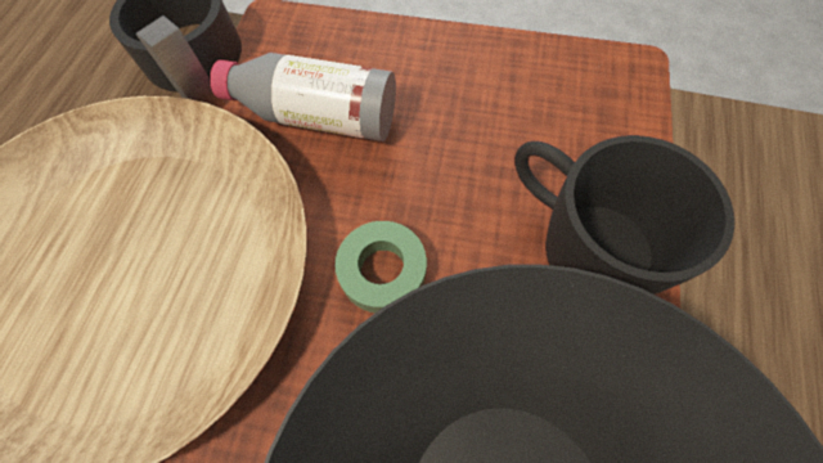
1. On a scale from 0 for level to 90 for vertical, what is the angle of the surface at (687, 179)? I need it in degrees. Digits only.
88
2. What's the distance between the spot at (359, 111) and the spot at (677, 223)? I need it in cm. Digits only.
23.1
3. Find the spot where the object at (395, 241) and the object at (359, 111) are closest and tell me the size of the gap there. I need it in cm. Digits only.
6.9
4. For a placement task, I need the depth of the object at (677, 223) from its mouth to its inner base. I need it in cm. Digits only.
7.3
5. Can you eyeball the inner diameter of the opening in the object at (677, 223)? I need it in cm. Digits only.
8.4
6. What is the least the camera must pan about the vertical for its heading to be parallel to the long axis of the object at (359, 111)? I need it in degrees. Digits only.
74
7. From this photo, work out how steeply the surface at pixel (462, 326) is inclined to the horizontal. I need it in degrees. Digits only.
60
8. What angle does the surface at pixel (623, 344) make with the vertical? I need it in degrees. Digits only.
30
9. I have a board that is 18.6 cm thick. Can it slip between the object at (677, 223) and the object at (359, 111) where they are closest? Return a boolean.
False
